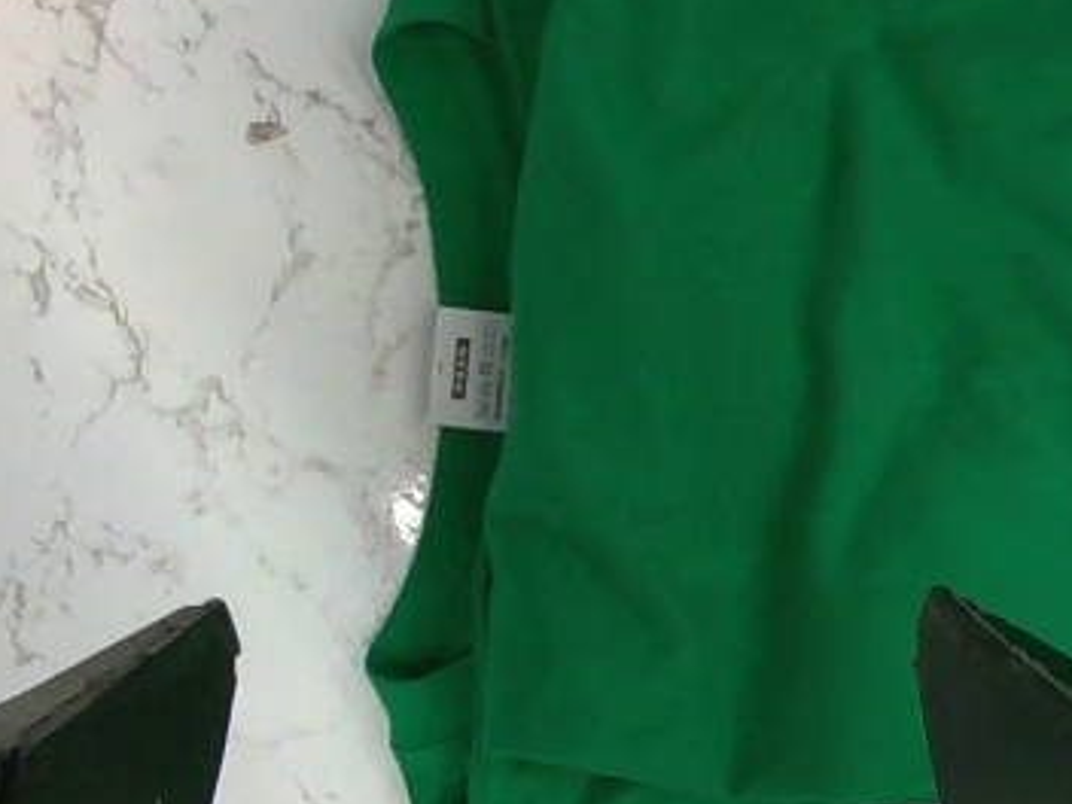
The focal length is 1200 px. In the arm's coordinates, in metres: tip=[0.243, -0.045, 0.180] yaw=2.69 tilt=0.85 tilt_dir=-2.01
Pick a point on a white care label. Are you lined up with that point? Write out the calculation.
White care label: pixel (476, 336)
Where the gripper would land, going straight down: (589, 534)
Gap right in the image: about -0.028 m
Gap up in the image: about 0.050 m
Image right, in the arm's axes = (cos(yaw), sin(yaw)) = (cos(2.69), sin(2.69)) = (-0.900, 0.436)
Image up, in the arm's axes = (-sin(yaw), cos(yaw)) = (-0.436, -0.900)
Move = gap right * image right + gap up * image up = -0.028 * (-0.900, 0.436) + 0.050 * (-0.436, -0.900) = (0.003, -0.057) m
Target = tip + move = (0.243, -0.045) + (0.003, -0.057) = (0.246, -0.102) m
Length of the move = sqrt(0.003^2 + (-0.057)^2) = 0.057 m
Lined up (within 0.02 m)? 0.057 >= 0.02, so no
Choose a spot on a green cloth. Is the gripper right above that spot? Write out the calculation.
Green cloth: pixel (842, 89)
Where the gripper would land, going straight down: (589, 534)
Gap right in the image: about 0.064 m
Gap up in the image: about 0.109 m
Image right, in the arm's axes = (cos(yaw), sin(yaw)) = (cos(2.69), sin(2.69)) = (-0.900, 0.436)
Image up, in the arm's axes = (-sin(yaw), cos(yaw)) = (-0.436, -0.900)
Move = gap right * image right + gap up * image up = 0.064 * (-0.900, 0.436) + 0.109 * (-0.436, -0.900) = (-0.105, -0.070) m
Target = tip + move = (0.243, -0.045) + (-0.105, -0.070) = (0.138, -0.115) m
Length of the move = sqrt((-0.105)^2 + (-0.070)^2) = 0.126 m
Lined up (within 0.02 m)? 0.126 >= 0.02, so no
